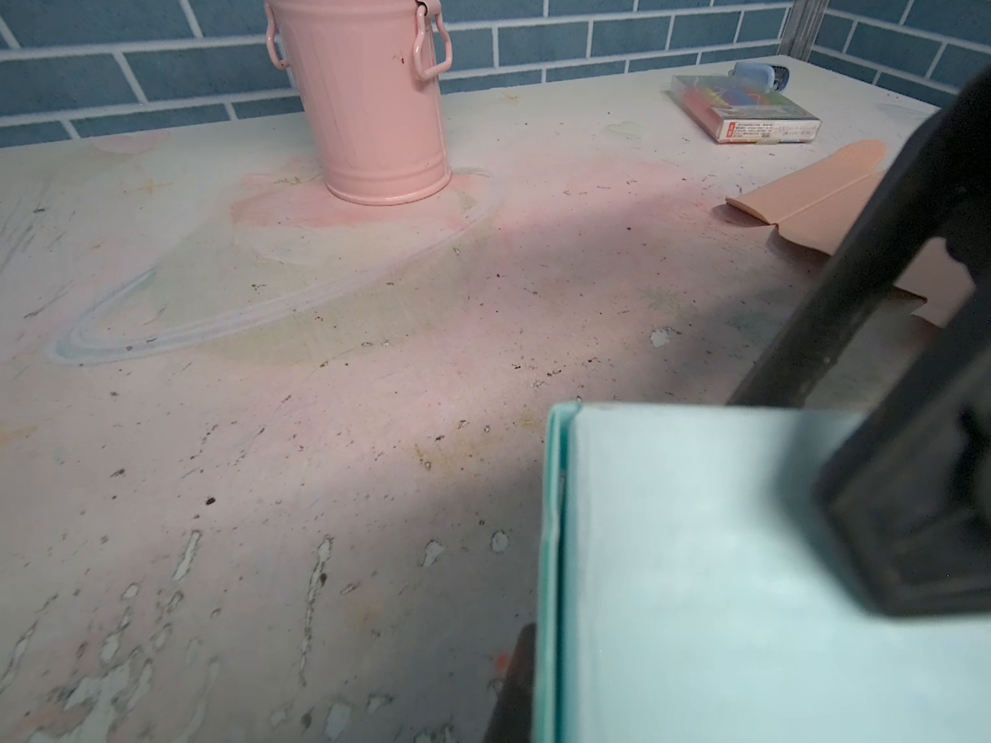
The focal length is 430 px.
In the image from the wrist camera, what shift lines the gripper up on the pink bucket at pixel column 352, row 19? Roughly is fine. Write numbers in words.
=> four inches left, six inches up
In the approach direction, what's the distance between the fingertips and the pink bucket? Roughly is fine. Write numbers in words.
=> nine inches
